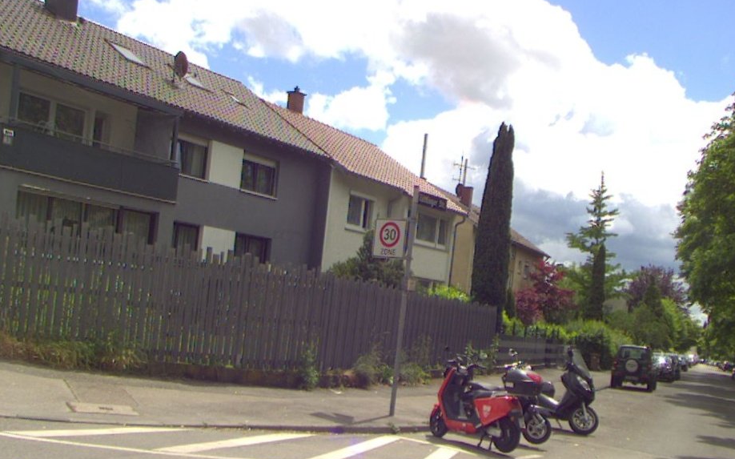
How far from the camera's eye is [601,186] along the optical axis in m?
62.7

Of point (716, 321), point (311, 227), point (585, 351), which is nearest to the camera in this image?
point (311, 227)

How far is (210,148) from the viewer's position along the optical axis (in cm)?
2585

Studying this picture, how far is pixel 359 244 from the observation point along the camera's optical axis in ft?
103

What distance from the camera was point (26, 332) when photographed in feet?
37.1

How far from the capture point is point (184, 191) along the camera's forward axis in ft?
81.7

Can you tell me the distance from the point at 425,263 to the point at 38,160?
18.1m

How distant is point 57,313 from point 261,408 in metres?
3.37

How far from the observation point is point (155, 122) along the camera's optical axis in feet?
78.1

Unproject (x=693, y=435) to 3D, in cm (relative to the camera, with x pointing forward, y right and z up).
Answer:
(1547, 655, -396)

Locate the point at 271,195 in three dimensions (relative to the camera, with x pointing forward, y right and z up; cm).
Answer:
(2838, -344, 114)

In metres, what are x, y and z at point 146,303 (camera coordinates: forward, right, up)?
(12.04, -3.37, -1.09)

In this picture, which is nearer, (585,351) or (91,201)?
(91,201)

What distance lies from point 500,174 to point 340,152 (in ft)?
27.0

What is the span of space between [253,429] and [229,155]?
710 inches

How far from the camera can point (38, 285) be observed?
11434 millimetres

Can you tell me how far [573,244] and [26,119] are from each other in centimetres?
4759

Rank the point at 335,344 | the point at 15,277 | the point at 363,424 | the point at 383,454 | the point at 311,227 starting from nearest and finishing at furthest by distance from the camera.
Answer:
the point at 383,454 → the point at 363,424 → the point at 15,277 → the point at 335,344 → the point at 311,227

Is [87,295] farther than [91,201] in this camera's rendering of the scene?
No

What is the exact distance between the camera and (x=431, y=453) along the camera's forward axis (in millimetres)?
9378

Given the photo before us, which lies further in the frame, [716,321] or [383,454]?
[716,321]

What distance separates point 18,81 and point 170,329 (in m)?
11.4

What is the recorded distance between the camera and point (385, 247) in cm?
1243
